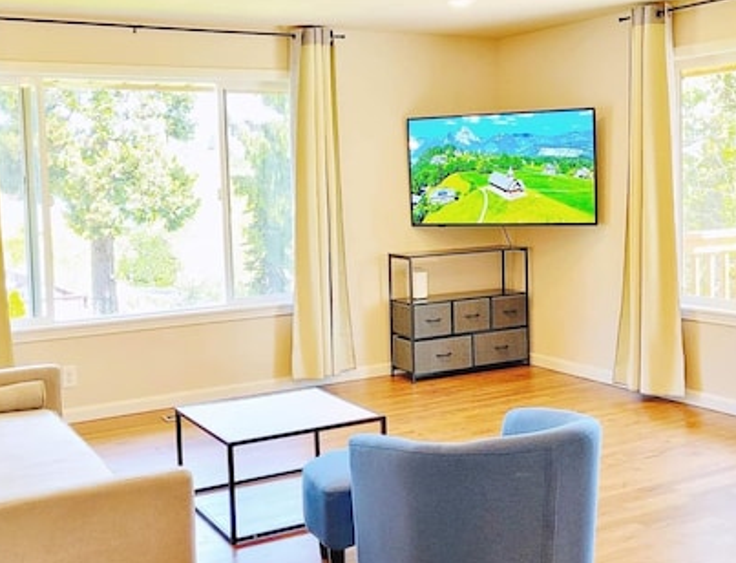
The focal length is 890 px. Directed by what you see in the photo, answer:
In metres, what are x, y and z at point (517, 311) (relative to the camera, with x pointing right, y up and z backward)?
(1.09, -0.22, -6.57)

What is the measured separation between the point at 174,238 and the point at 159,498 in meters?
3.32

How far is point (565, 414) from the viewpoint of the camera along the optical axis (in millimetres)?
2846

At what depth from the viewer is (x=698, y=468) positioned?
425 cm

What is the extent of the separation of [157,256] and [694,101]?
3459 millimetres

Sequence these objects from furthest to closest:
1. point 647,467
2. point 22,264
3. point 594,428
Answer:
point 22,264
point 647,467
point 594,428

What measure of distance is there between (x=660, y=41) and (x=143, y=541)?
13.7 feet

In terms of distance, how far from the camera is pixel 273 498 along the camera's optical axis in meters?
4.04

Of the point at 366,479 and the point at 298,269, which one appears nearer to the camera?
the point at 366,479

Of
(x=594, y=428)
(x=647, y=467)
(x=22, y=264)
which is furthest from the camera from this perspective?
(x=22, y=264)

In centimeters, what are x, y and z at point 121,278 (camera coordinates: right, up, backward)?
(-154, 2, -558)

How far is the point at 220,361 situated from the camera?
583cm

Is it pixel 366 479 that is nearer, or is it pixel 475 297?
pixel 366 479

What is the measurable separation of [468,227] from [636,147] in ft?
5.02

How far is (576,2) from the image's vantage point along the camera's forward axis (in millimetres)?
5271

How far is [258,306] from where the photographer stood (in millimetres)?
5945

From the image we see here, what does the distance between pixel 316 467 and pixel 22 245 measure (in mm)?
2859

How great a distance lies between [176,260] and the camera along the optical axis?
5.76m

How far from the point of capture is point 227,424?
375 centimetres

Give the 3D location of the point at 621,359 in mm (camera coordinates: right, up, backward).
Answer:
(1607, -488, -5707)

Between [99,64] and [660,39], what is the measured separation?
3.35m

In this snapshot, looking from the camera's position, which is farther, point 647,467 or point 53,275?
point 53,275

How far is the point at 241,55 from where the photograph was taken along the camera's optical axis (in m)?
5.76
